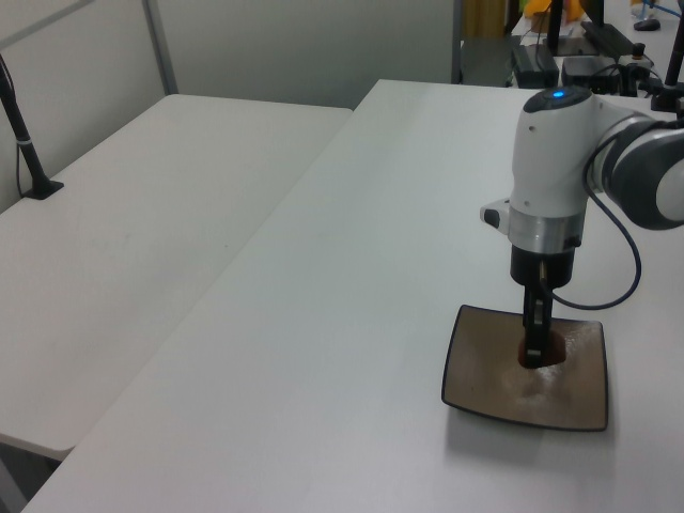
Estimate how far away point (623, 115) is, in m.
0.730
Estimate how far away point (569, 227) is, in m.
0.753
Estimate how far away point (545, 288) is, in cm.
79.7
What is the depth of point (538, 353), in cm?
84.9
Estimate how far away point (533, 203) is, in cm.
74.9
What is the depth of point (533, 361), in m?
0.860
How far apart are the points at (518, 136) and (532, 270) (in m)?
0.166
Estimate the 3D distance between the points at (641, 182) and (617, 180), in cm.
3.4
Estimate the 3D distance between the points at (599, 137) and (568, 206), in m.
0.084
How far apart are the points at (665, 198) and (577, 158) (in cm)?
10.2
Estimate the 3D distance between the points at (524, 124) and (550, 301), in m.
0.236
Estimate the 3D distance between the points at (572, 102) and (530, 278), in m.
0.217
